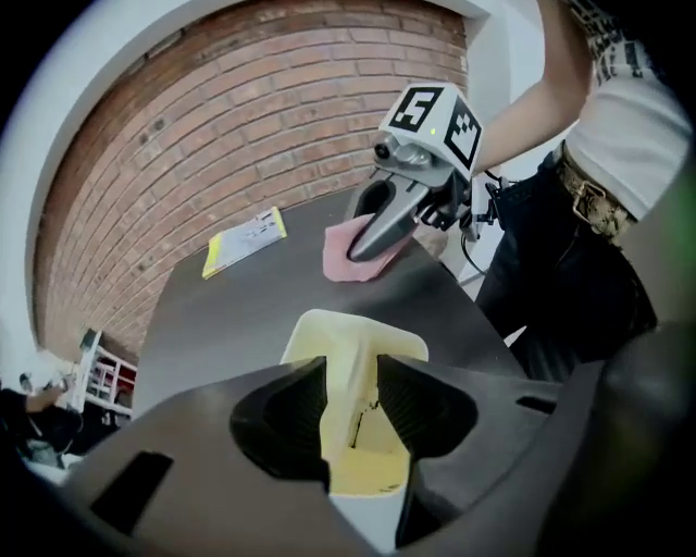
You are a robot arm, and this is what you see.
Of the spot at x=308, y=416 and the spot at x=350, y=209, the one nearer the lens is the spot at x=308, y=416.
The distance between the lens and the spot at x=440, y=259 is 1072 millimeters.
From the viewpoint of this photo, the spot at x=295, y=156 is 436 millimeters away.
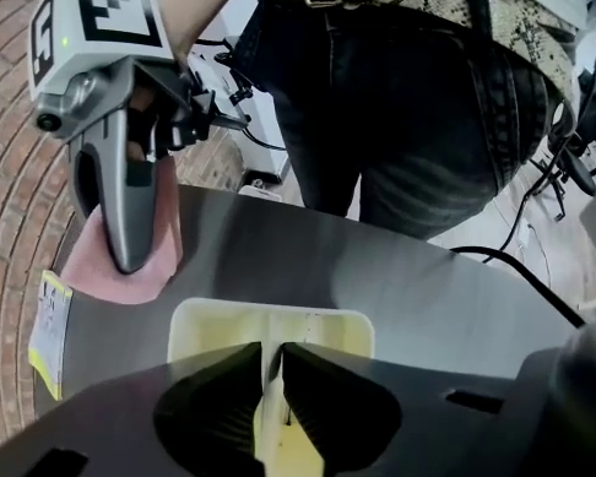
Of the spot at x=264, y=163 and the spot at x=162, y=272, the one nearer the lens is the spot at x=162, y=272.
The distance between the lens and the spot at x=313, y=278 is 195 millimeters.
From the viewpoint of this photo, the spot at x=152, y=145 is 91 millimeters away.
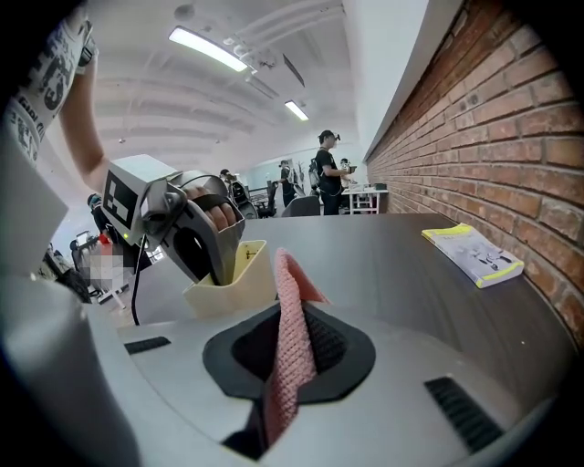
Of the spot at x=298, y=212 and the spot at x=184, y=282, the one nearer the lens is the spot at x=184, y=282.
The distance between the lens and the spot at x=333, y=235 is 473 millimeters.
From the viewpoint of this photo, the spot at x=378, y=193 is 1668 millimeters away.
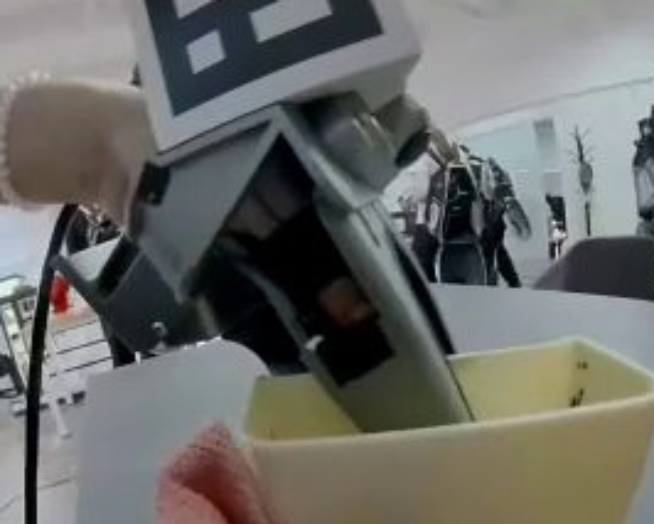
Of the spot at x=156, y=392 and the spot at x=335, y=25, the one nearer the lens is the spot at x=335, y=25.
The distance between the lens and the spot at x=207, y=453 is 76 millimeters.
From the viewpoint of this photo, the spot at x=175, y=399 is 391 millimeters away.
